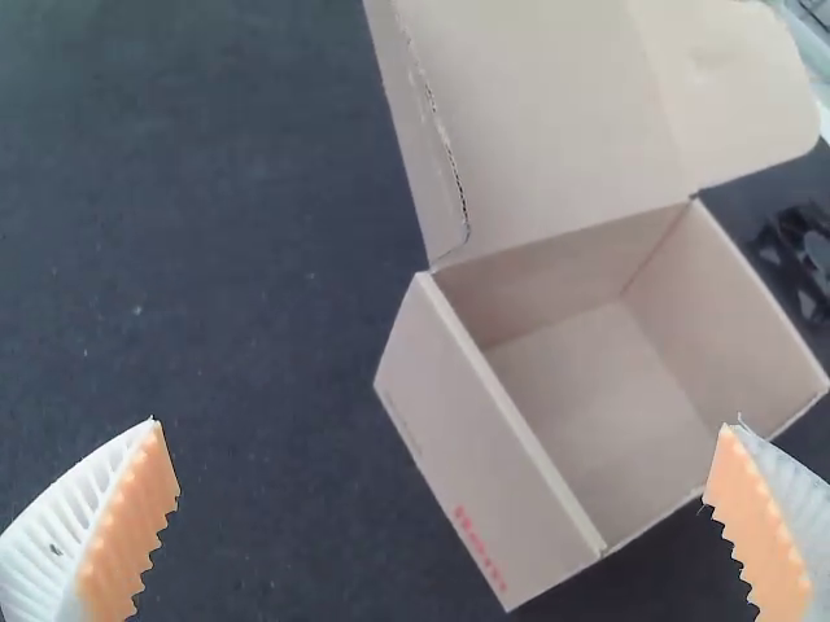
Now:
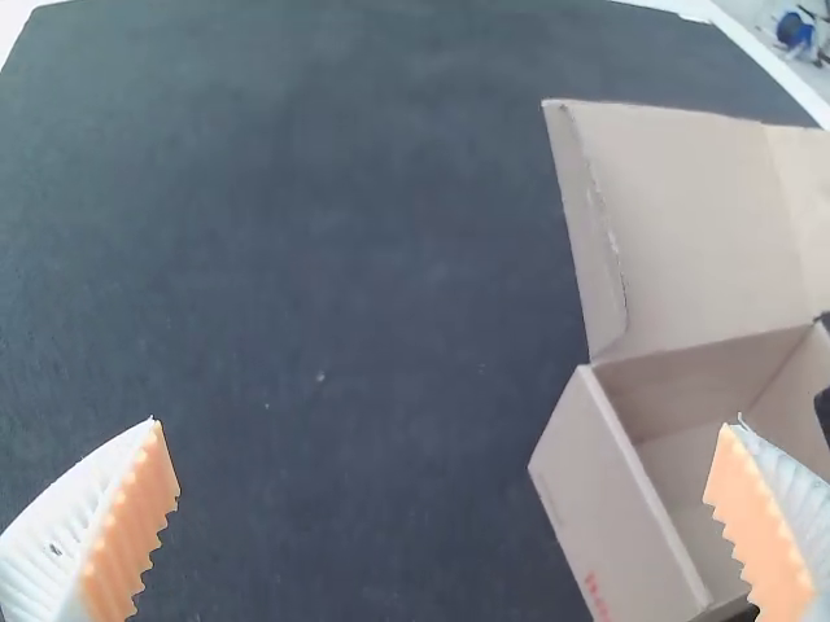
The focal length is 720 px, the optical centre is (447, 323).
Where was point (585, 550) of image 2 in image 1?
[448, 479]
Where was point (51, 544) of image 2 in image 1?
on the gripper
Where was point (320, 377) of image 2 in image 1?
[139, 309]
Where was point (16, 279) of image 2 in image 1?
out of view
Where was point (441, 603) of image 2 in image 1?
[297, 555]
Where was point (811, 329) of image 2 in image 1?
[688, 207]
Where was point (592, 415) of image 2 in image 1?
[437, 330]
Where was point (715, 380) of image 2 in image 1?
[578, 269]
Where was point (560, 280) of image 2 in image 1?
[394, 164]
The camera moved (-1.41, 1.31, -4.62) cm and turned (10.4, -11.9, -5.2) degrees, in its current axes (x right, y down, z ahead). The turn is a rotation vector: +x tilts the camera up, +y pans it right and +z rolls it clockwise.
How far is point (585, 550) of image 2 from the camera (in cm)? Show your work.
Same point in image 1: (448, 479)
Lens distortion: too large to triangulate
Depth ≈ 32.3 cm
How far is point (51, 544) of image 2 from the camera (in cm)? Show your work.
Same point in image 1: it moves with the camera, so can't triangulate
Depth ≈ 8.8 cm
